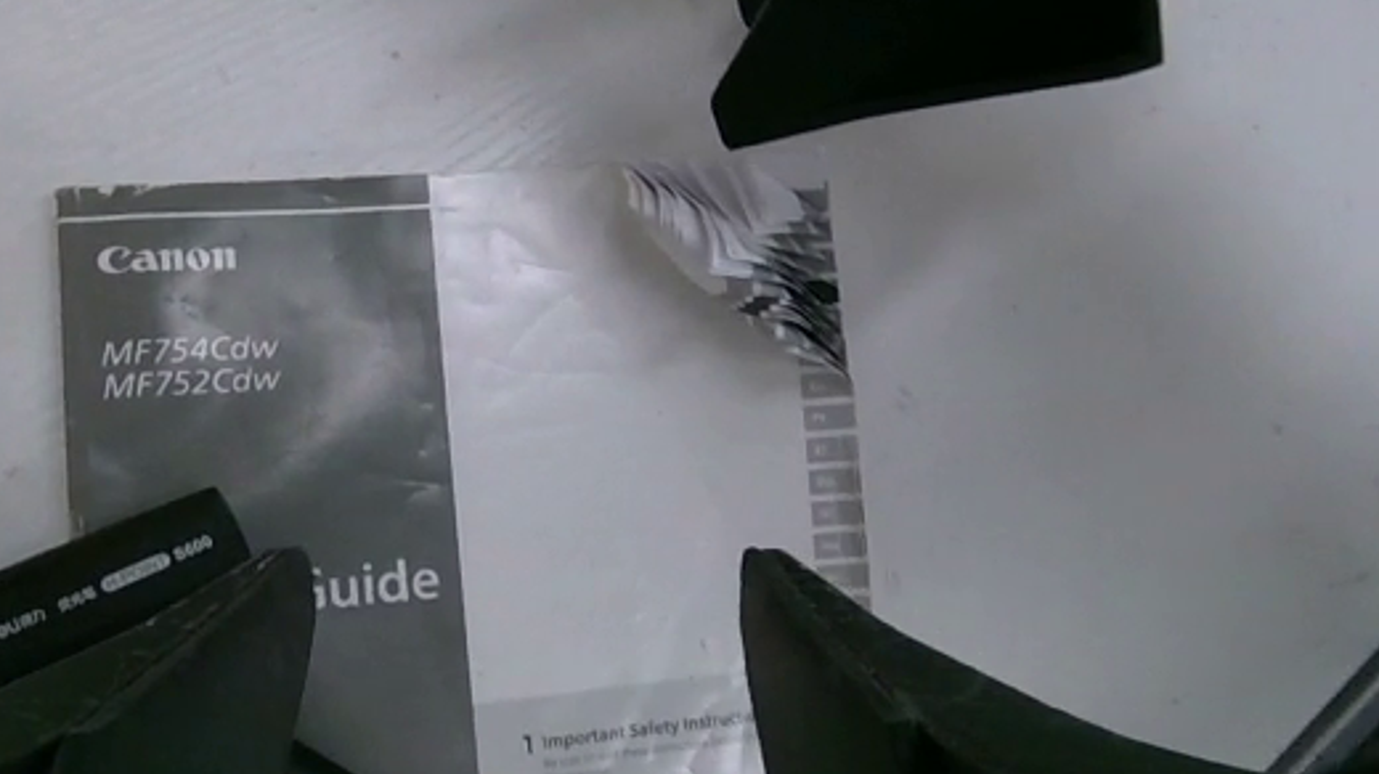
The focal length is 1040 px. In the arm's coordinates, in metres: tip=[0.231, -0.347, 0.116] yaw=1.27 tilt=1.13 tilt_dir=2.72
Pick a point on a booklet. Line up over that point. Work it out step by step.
Booklet: at (460, 388)
Where the gripper would land: (431, 616)
Error right in the picture: about 0.006 m
Error up in the picture: about 0.057 m
Picture right, in the arm's axes = (cos(yaw), sin(yaw)) = (cos(1.27), sin(1.27)) = (0.296, 0.955)
Picture up, in the arm's axes = (-sin(yaw), cos(yaw)) = (-0.955, 0.296)
Move = error right * picture right + error up * picture up = 0.006 * (0.296, 0.955) + 0.057 * (-0.955, 0.296) = (-0.053, 0.023) m
New position = tip + move = (0.231, -0.347) + (-0.053, 0.023) = (0.178, -0.324) m
Length of the move = sqrt((-0.053)^2 + 0.023^2) = 0.058 m
Lined up before the move (within 0.02 m)? 0.058 >= 0.02, so no
